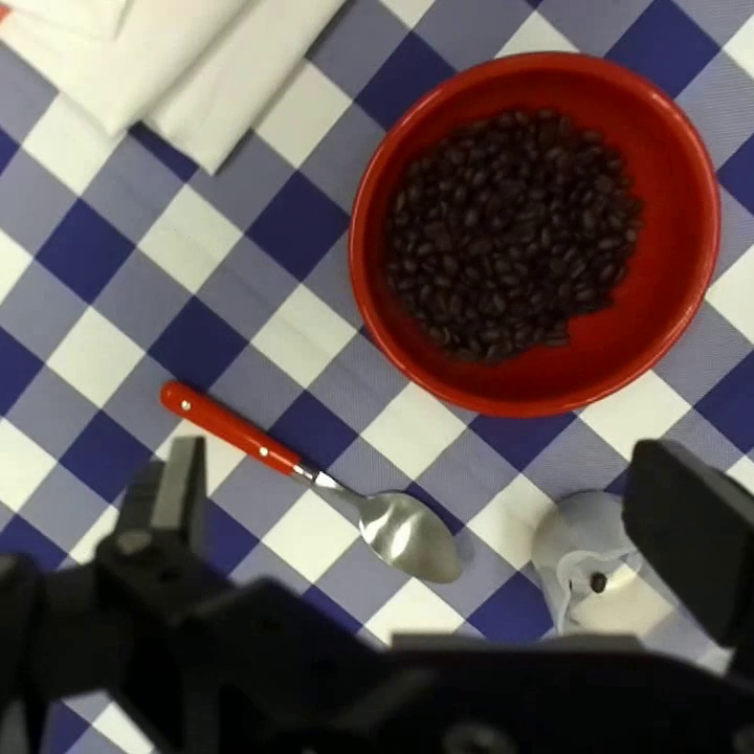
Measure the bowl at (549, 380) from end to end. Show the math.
Real size ≈ 16.3 cm
Edges: (399, 369), (669, 98)
Size in pixels = √((669 - 399)² + (369 - 98)²) = 383 px
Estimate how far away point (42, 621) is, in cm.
10.3
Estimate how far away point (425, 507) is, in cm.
43.3
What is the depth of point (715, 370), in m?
0.411
